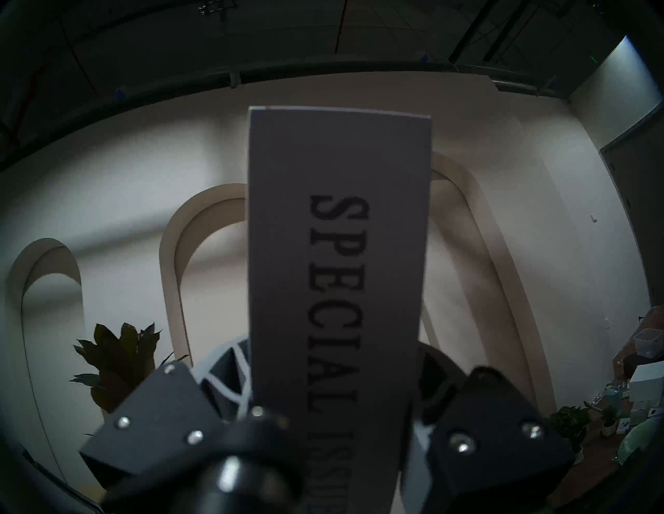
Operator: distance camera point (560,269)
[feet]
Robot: Approx. 5.2 feet.
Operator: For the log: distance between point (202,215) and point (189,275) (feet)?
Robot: Approx. 1.3 feet.
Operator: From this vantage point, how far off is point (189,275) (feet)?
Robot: Approx. 4.8 feet.
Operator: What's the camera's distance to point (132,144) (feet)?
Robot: Approx. 4.7 feet.
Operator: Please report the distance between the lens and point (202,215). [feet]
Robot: Approx. 5.1 feet.
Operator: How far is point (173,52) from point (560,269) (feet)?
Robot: Approx. 14.9 feet.
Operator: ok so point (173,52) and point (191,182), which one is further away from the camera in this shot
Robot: Point (173,52).
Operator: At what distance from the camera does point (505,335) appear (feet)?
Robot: Approx. 5.3 feet.
